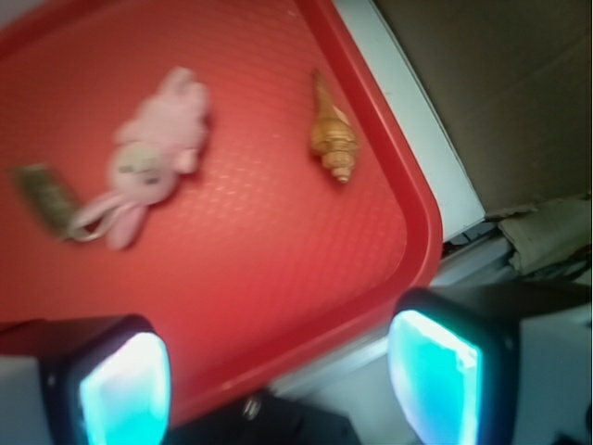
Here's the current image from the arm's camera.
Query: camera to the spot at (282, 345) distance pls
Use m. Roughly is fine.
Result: 0.19 metres
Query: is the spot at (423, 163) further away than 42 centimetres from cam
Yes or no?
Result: no
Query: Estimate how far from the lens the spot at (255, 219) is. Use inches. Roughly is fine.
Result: 8 inches
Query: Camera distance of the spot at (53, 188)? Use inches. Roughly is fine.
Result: 8 inches
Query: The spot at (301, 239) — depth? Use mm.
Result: 203 millimetres
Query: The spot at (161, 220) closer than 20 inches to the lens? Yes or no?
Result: yes
